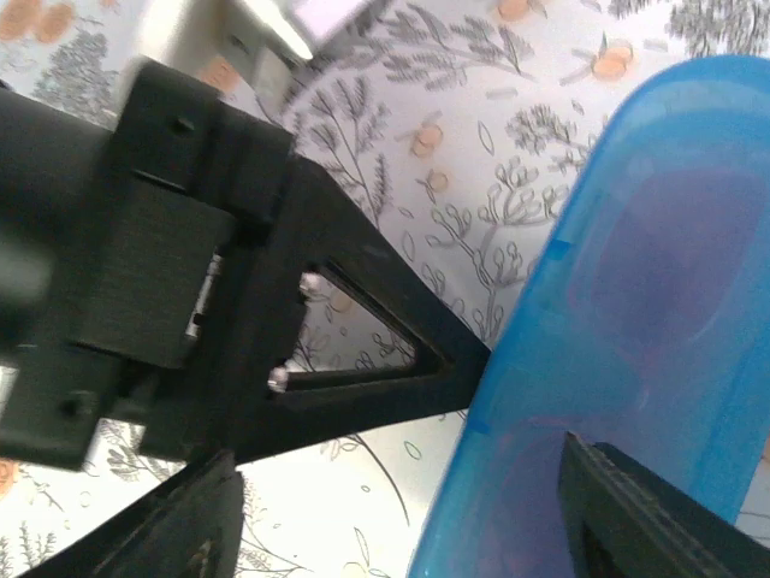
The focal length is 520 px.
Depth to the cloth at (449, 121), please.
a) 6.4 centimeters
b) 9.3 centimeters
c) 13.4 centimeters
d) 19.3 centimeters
d
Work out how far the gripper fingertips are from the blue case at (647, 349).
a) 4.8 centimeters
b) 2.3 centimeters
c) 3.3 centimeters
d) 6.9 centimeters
d
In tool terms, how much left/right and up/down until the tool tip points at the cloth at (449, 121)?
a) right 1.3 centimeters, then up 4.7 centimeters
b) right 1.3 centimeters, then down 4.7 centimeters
a
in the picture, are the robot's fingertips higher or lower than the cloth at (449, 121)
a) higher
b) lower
b
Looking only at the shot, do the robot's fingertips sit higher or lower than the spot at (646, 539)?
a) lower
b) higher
b
